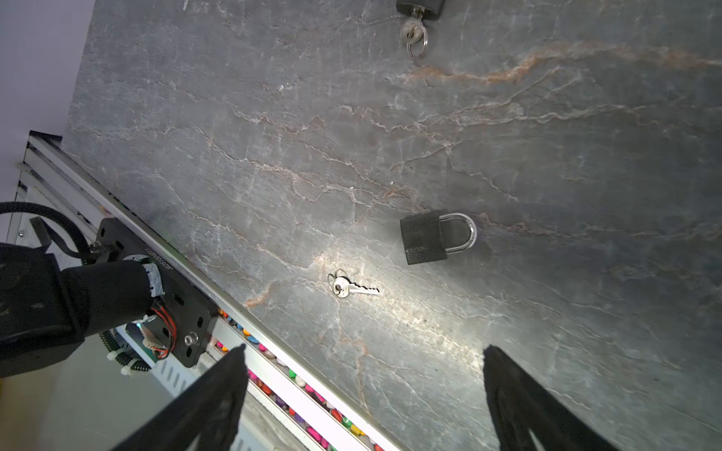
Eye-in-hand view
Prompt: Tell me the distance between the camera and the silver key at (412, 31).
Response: 19.2 cm.

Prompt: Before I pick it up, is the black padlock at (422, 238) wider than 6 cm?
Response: No.

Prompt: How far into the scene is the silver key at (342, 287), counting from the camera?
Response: 21.2 cm.

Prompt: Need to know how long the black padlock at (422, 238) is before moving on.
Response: 5.2 cm.

